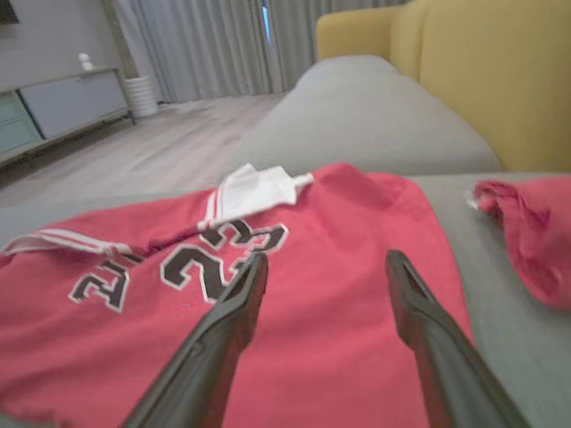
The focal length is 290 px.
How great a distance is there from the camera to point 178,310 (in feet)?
0.681

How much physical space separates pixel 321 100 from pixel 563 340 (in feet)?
2.754

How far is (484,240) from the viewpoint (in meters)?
0.231

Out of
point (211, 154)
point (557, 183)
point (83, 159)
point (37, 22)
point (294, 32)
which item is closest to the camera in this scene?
point (557, 183)

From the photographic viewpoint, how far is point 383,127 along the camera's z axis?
604 mm

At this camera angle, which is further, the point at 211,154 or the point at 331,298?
the point at 211,154

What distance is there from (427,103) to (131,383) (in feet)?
2.808

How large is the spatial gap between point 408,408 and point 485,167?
510mm

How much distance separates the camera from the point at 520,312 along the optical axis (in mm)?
165

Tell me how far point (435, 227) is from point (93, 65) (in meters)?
3.465

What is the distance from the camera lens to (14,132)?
190.8cm

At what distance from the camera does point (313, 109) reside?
79.5 cm

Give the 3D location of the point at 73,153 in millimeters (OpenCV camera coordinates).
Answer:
(-1519, -433, 2318)

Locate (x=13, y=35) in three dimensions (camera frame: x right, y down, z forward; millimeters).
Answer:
(-1881, -1238, 2245)

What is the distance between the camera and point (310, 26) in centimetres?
311.2

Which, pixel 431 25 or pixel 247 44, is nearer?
pixel 431 25

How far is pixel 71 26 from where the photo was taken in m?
2.686

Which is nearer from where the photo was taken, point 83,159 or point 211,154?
point 211,154

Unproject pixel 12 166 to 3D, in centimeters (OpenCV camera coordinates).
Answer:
(-190.9, -33.1, 225.8)

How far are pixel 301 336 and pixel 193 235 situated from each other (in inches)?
5.63

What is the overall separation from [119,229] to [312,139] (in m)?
0.416

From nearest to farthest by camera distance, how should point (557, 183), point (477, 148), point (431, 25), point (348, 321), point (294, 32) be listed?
point (348, 321), point (557, 183), point (477, 148), point (431, 25), point (294, 32)

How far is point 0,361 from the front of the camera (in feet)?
0.604
